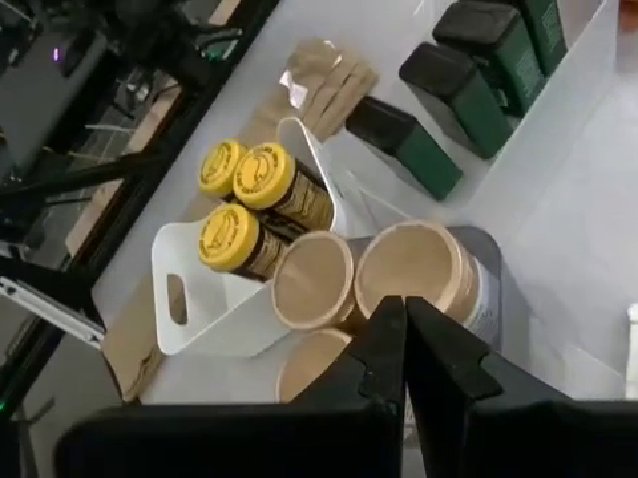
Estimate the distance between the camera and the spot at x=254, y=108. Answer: 571 mm
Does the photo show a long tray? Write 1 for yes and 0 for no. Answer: 1
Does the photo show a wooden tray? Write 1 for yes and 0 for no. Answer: 0
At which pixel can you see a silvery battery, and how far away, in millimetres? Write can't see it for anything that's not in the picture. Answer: can't see it
